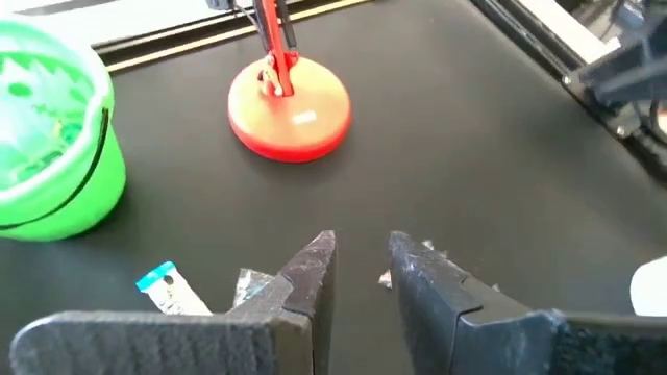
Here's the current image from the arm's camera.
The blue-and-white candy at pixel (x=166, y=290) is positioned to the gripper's left.
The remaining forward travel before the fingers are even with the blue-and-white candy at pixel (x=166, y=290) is 16.0 cm.
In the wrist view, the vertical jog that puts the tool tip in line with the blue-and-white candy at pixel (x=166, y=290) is 13.5 cm down.
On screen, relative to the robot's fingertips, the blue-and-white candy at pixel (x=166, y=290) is lower.
